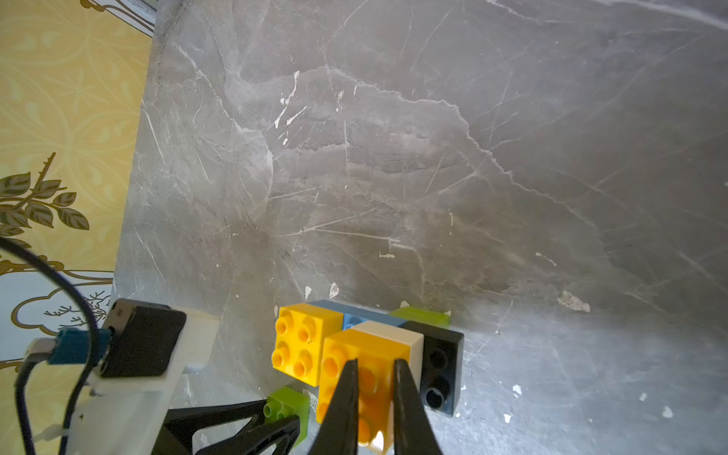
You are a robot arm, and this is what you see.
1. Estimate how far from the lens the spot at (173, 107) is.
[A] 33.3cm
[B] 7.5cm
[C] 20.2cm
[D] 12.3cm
[A] 33.3cm
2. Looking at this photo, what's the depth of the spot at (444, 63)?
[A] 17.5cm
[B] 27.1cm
[A] 17.5cm
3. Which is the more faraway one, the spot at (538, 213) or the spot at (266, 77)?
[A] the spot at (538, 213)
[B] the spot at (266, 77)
[B] the spot at (266, 77)
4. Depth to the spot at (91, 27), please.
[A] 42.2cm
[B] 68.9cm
[A] 42.2cm
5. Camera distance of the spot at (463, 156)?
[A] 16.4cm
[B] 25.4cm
[A] 16.4cm
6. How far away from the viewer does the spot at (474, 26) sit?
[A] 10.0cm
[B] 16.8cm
[B] 16.8cm
